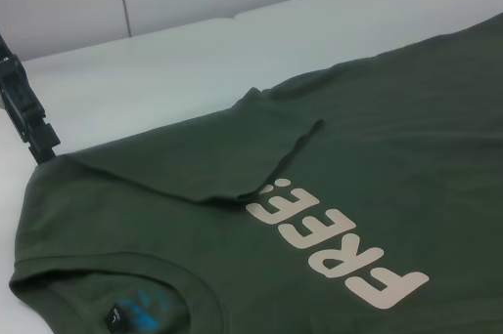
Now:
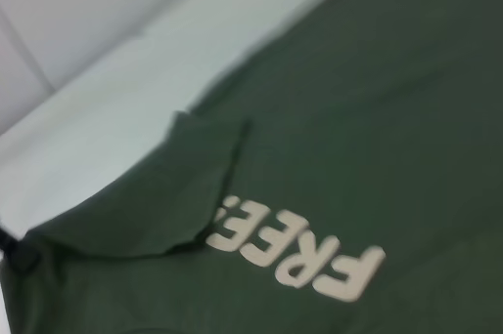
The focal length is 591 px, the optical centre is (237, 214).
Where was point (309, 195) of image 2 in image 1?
[365, 206]
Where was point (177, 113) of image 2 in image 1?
[254, 90]
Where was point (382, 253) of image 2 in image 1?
[426, 280]
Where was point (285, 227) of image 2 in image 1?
[331, 223]
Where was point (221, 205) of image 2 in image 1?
[271, 182]
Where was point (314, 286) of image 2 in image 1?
[346, 283]
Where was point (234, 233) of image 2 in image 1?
[277, 210]
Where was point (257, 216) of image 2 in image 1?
[306, 204]
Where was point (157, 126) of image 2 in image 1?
[227, 96]
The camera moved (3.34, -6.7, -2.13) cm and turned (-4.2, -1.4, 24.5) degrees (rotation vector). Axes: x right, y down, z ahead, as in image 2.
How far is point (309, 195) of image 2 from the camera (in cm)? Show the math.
Match in image 1: (365, 206)
Lens distortion: small
With the camera's turn undone = (365, 206) rotated by (4.2, 1.4, -24.5) degrees = (356, 108)
Parallax in y = 108 - 195 = -87 px
Pixels from centre = 108 - 214 = -106 px
Depth = (focal length * move down - pixels from centre * move ahead) / parallax = (591 * (-6.7) - (-106) * (-2.13)) / (-87) = (-3959.7 - 225.78) / (-87) = -4185.48 / (-87) = 48.1 cm
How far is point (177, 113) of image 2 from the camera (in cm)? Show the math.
Match in image 1: (254, 90)
Lens distortion: small
With the camera's turn undone = (254, 90) rotated by (4.2, 1.4, -24.5) degrees = (205, 46)
Parallax in y = 46 - 113 = -67 px
Pixels from centre = 46 - 214 = -168 px
Depth = (focal length * move down - pixels from centre * move ahead) / parallax = (591 * (-6.7) - (-168) * (-2.13)) / (-67) = (-3959.7 - 357.84) / (-67) = -4317.54 / (-67) = 64.4 cm
